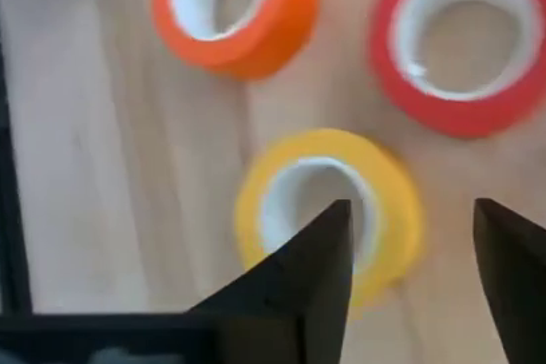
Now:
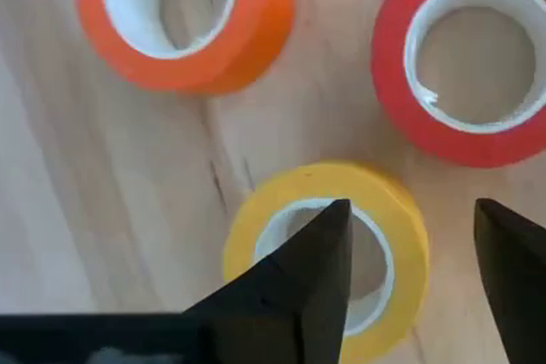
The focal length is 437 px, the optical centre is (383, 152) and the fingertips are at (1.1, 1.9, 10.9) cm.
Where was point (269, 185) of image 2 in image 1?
[277, 149]
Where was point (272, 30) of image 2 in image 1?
[295, 20]
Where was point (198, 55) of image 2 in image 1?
[232, 37]
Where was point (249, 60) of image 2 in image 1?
[274, 44]
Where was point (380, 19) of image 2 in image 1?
[377, 4]
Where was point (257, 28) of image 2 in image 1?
[280, 16]
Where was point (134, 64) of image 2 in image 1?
[184, 45]
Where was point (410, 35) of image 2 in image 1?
[402, 18]
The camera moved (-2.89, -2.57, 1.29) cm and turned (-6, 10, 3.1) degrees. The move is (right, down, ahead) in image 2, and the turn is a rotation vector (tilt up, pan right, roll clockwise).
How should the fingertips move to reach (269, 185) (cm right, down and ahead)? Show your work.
Same point in image 1: (277, 149)
Lens distortion: small
Corrected for the turn = (277, 149) rotated by (6, -10, -3.1) degrees = (190, 110)
Shift in x = 190 - 269 = -79 px
Pixels from centre = 190 - 383 = -193 px
Depth = (focal length · move right - pixels from centre · move ahead) / shift = (437 · (-2.89) - (-193) · 1.29) / (-79) = (-1262.93 - (-248.97)) / (-79) = -1013.96 / (-79) = 12.8 cm
Right of the camera = (x - centre x) · depth / focal length = (269 - 383) · 12.8 / 437 = -3.3 cm
Down from the camera = (y - centre y) · depth / focal length = (185 - 152) · 12.8 / 437 = 1.0 cm
Offset = (right, down, depth) - fingertips = (-3.3, 1.0, 12.8) - (1.1, 1.9, 10.9) = (-4.4, -0.9, 1.9) cm
Between the fingers? no
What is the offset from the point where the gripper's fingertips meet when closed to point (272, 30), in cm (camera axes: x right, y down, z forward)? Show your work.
Same point in image 1: (295, 20)
Lens distortion: small
Corrected for the turn = (295, 20) rotated by (6, -10, -3.1) degrees = (197, -33)
Shift in x = 197 - 272 = -75 px
Pixels from centre = 197 - 383 = -186 px
Depth = (focal length · move right - pixels from centre · move ahead) / shift = (437 · (-2.89) - (-186) · 1.29) / (-75) = (-1262.93 - (-239.94)) / (-75) = -1022.99 / (-75) = 13.6 cm
Right of the camera = (x - centre x) · depth / focal length = (272 - 383) · 13.6 / 437 = -3.5 cm
Down from the camera = (y - centre y) · depth / focal length = (30 - 152) · 13.6 / 437 = -3.8 cm
Offset = (right, down, depth) - fingertips = (-3.5, -3.8, 13.6) - (1.1, 1.9, 10.9) = (-4.6, -5.7, 2.7) cm
Between the fingers? no
